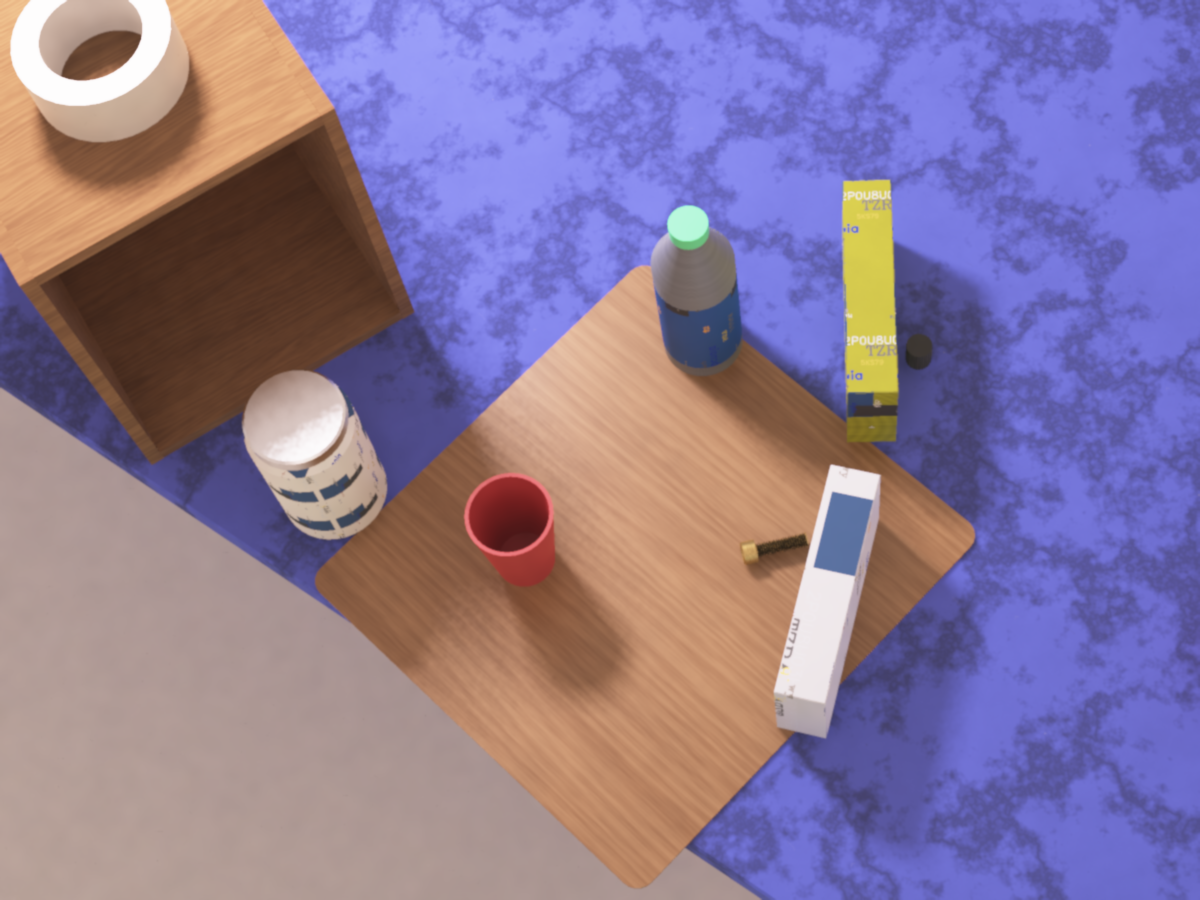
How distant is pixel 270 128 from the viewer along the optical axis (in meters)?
1.52

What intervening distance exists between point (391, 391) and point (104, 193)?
1.136 feet

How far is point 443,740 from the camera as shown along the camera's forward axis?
8.603 feet

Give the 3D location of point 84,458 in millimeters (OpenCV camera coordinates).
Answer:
(-679, 11, 2829)

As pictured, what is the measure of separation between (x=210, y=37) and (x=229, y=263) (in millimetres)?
310

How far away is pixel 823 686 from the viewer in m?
1.55

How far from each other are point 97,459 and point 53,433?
7.6 cm

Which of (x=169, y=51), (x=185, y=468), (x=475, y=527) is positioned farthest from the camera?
(x=185, y=468)

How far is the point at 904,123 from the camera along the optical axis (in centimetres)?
183.5

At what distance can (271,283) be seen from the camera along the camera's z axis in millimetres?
1822

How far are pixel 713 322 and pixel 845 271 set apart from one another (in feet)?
0.36

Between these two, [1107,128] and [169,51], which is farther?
[1107,128]

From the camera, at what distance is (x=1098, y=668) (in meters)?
1.62

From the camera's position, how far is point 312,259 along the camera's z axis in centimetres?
182.8

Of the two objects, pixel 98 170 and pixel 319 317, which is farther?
pixel 319 317

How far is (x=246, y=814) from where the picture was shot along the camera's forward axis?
2.61 m

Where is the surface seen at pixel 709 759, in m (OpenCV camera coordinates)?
(0.083, 0.234, 1.625)
